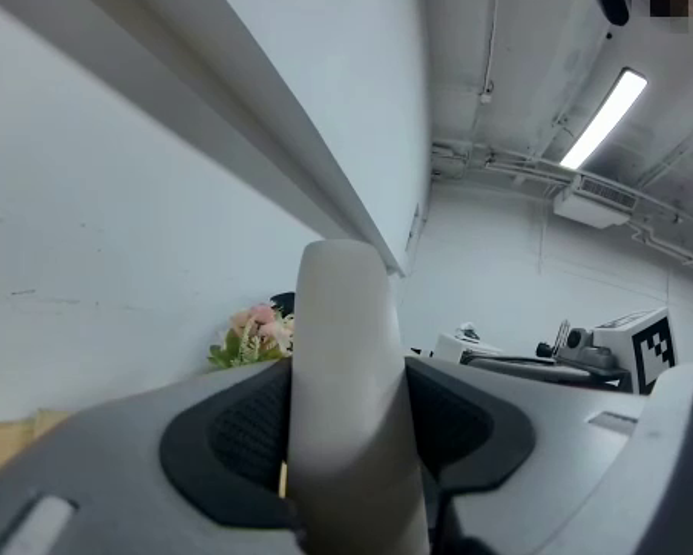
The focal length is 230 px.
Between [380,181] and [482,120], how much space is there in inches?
86.05

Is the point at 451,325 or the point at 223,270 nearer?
the point at 223,270

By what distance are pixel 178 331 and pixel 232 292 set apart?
0.19 meters

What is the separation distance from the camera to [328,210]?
41.04 inches

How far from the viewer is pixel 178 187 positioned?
40.4 cm

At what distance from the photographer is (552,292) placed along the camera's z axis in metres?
2.67

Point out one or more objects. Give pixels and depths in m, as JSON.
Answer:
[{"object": "handset", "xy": [351, 428], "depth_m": 0.079}]

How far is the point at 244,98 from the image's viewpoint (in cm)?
42.7

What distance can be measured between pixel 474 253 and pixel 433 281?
73.8cm

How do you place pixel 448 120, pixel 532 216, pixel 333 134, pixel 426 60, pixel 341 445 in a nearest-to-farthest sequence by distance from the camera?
pixel 341 445 < pixel 333 134 < pixel 426 60 < pixel 448 120 < pixel 532 216

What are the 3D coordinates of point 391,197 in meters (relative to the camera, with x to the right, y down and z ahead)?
(0.283, -0.500, 1.366)

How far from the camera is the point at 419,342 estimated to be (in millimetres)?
3131

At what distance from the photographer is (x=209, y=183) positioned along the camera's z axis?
18.39 inches

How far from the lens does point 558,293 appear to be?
8.663 feet

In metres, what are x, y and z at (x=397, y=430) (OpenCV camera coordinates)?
(0.019, 0.060, 0.082)

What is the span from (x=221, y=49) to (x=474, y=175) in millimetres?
3838

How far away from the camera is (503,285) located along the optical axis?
9.528 feet

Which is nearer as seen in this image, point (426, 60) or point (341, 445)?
point (341, 445)
